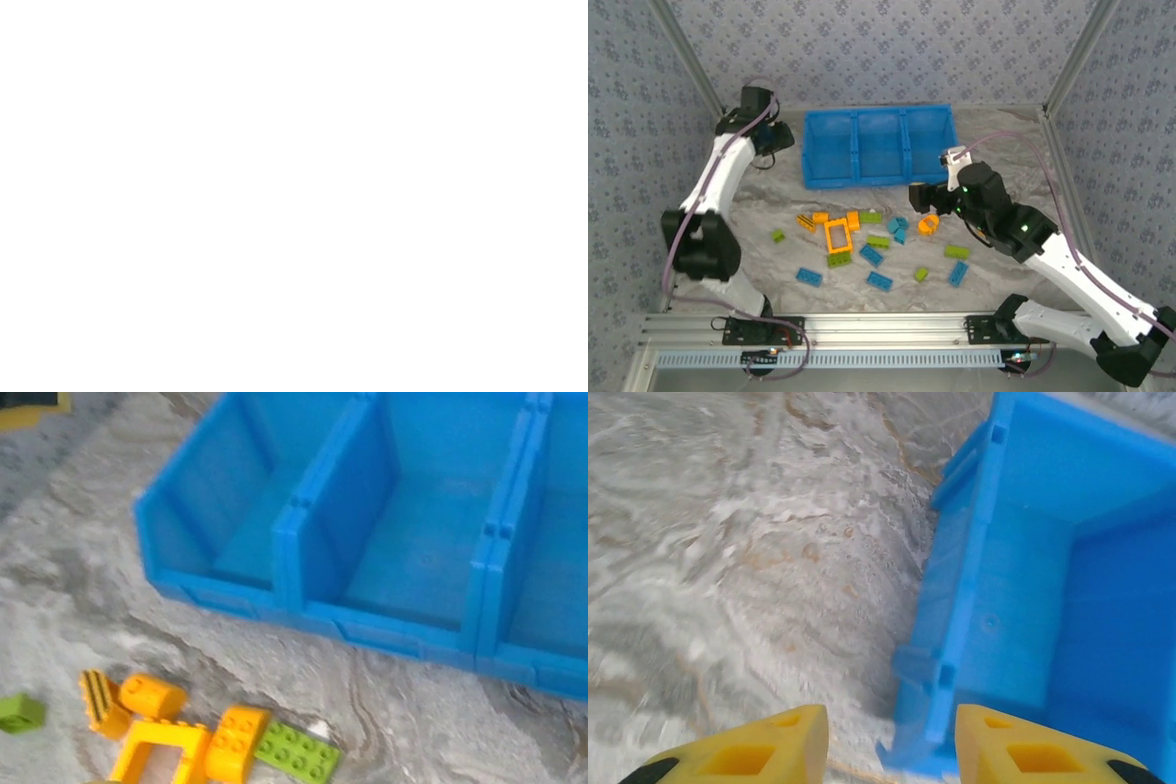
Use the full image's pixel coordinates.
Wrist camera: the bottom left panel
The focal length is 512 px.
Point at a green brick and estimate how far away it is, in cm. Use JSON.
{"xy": [298, 753], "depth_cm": 39.1}
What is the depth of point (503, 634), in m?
0.384
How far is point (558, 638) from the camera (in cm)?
40.9
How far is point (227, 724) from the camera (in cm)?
40.3
